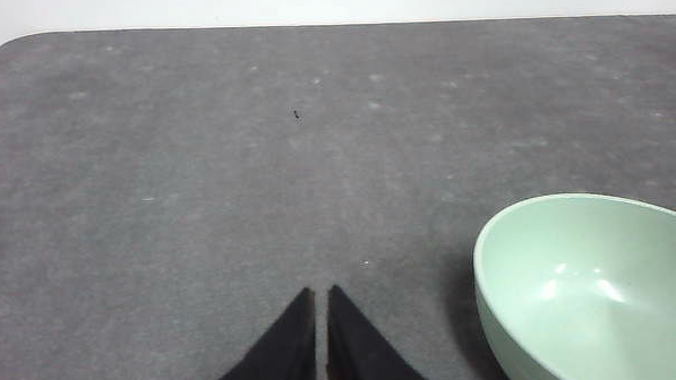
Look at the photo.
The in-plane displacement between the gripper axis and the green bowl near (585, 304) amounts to 14.1 cm right and 9.0 cm down.
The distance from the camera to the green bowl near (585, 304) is 27.9 cm.
